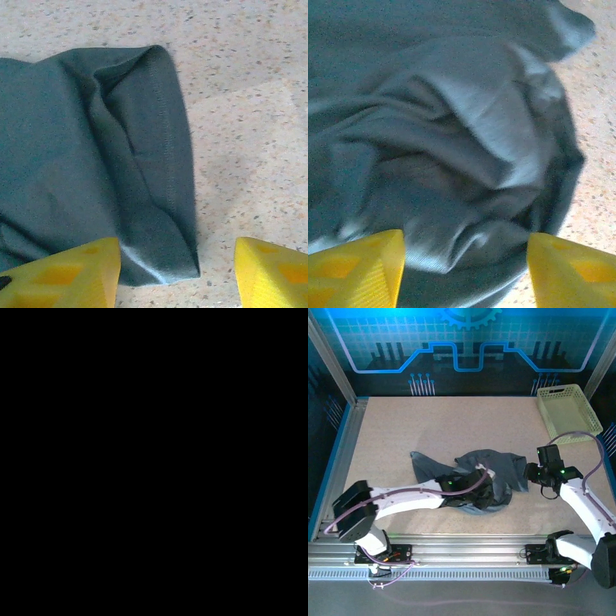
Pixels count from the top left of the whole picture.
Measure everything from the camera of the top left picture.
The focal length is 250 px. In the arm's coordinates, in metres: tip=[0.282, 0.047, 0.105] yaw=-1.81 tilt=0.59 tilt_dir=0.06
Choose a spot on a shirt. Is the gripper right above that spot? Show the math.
Shirt: pixel (62, 148)
Going straight down, the gripper lands at: (201, 216)
Error right in the picture ≈ -0.089 m
Error up in the picture ≈ 0.048 m
Picture right, in the arm's axes = (cos(yaw), sin(yaw)) = (cos(-1.81), sin(-1.81)) = (-0.237, -0.972)
Picture up, in the arm's axes = (-sin(yaw), cos(yaw)) = (0.972, -0.237)
Move = error right × picture right + error up × picture up = -0.089 × (-0.237, -0.972) + 0.048 × (0.972, -0.237) = (0.068, 0.075) m
Target = tip + move = (0.282, 0.047) + (0.068, 0.075) = (0.350, 0.122) m
Length of the move = √(0.068² + 0.075²) = 0.101 m
Lined up (within 0.02 m)? 0.101 ≥ 0.02, so no
